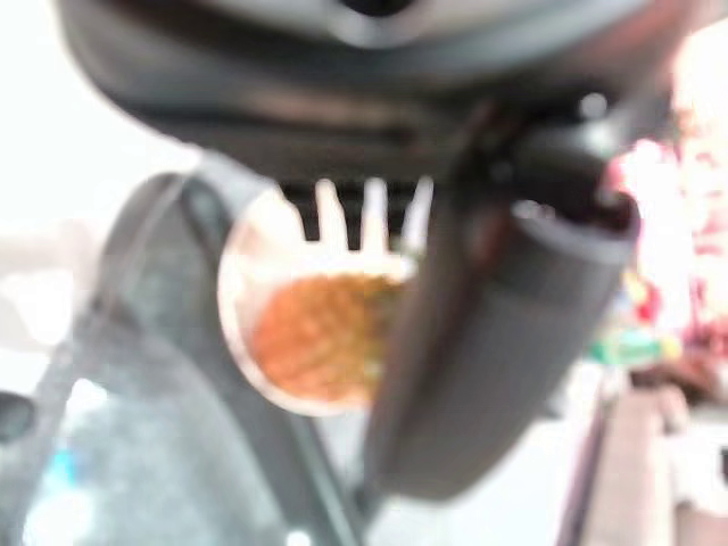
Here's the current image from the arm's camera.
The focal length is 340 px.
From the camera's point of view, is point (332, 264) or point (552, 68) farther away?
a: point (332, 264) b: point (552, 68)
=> a: point (332, 264)
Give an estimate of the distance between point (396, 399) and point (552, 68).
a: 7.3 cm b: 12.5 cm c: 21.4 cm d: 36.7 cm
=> a: 7.3 cm
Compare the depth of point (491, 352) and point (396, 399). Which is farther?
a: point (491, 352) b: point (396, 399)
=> b: point (396, 399)
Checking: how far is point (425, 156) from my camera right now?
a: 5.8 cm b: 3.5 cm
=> a: 5.8 cm
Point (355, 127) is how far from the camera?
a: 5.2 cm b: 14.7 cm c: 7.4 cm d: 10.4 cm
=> a: 5.2 cm
